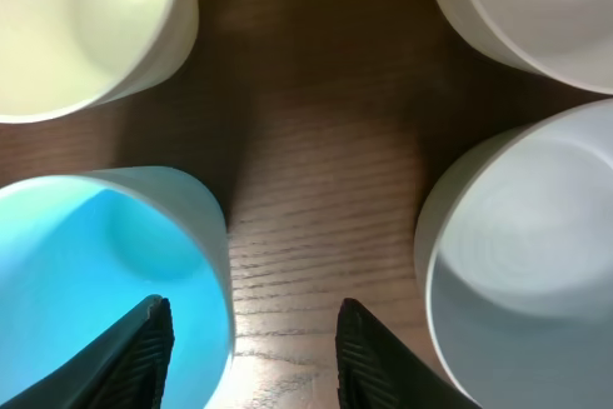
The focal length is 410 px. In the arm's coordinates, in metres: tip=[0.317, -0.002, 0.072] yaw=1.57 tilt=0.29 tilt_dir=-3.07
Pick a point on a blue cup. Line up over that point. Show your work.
Blue cup: at (66, 285)
Where the gripper would land: (254, 235)
Offset right in the image ≈ -0.064 m
Offset up in the image ≈ -0.008 m
Image right, in the arm's axes = (cos(yaw), sin(yaw)) = (cos(1.57), sin(1.57)) = (0.001, 1.000)
Image up, in the arm's axes = (-sin(yaw), cos(yaw)) = (-1.000, 0.001)
Move = offset right * image right + offset up * image up = -0.064 * (0.001, 1.000) + (-0.008) * (-1.000, 0.001) = (0.008, -0.064) m
Goal = tip + move = (0.317, -0.002) + (0.008, -0.064) = (0.325, -0.066) m
Length of the move = sqrt(0.008^2 + (-0.064)^2) = 0.064 m
Lined up before the move (within 0.02 m)? 0.064 >= 0.02, so no
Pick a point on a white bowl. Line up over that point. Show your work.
White bowl: at (553, 247)
Where the gripper would land: (254, 235)
Offset right in the image ≈ 0.127 m
Offset up in the image ≈ -0.003 m
Image right, in the arm's axes = (cos(yaw), sin(yaw)) = (cos(1.57), sin(1.57)) = (0.001, 1.000)
Image up, in the arm's axes = (-sin(yaw), cos(yaw)) = (-1.000, 0.001)
Move = offset right * image right + offset up * image up = 0.127 * (0.001, 1.000) + (-0.003) * (-1.000, 0.001) = (0.003, 0.127) m
Goal = tip + move = (0.317, -0.002) + (0.003, 0.127) = (0.320, 0.125) m
Length of the move = sqrt(0.003^2 + 0.127^2) = 0.127 m
Lined up before the move (within 0.02 m)? 0.127 >= 0.02, so no
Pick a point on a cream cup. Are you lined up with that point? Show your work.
Cream cup: at (29, 21)
Where the gripper would land: (254, 235)
Offset right in the image ≈ -0.076 m
Offset up in the image ≈ 0.082 m
Image right, in the arm's axes = (cos(yaw), sin(yaw)) = (cos(1.57), sin(1.57)) = (0.001, 1.000)
Image up, in the arm's axes = (-sin(yaw), cos(yaw)) = (-1.000, 0.001)
Move = offset right * image right + offset up * image up = -0.076 * (0.001, 1.000) + 0.082 * (-1.000, 0.001) = (-0.082, -0.076) m
Goal = tip + move = (0.317, -0.002) + (-0.082, -0.076) = (0.235, -0.078) m
Length of the move = sqrt((-0.082)^2 + (-0.076)^2) = 0.112 m
Lined up (within 0.02 m)? 0.112 >= 0.02, so no
